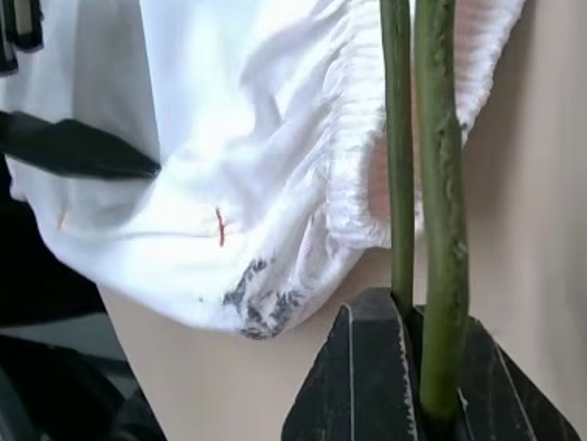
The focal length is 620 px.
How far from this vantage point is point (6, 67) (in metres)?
0.235

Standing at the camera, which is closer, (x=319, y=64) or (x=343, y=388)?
(x=343, y=388)

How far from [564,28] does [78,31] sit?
21.1cm

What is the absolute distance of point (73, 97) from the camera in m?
0.277

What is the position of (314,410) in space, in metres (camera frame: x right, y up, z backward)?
(0.002, -0.020, -0.065)

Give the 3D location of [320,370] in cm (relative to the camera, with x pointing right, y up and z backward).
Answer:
(0.3, -1.7, -7.0)

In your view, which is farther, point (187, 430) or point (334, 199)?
point (187, 430)

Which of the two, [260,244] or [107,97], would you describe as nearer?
[260,244]

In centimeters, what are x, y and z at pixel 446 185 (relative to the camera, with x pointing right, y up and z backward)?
(1.5, 0.3, -6.0)

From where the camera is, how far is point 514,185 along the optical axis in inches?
5.09

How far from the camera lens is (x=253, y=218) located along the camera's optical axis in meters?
0.159

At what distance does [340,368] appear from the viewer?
0.069 meters

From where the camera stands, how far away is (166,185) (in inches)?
7.17

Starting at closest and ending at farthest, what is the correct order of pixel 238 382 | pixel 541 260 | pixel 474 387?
pixel 474 387 → pixel 541 260 → pixel 238 382

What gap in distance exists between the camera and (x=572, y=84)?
0.119 m

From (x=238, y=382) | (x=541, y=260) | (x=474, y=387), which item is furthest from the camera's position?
(x=238, y=382)

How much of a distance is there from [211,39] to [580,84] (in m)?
0.100

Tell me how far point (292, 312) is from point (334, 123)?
0.048m

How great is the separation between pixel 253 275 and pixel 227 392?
0.075 meters

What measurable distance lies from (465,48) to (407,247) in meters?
0.049

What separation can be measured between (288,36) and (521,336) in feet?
0.296

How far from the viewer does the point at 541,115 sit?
124 mm

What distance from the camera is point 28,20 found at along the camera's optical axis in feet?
0.768
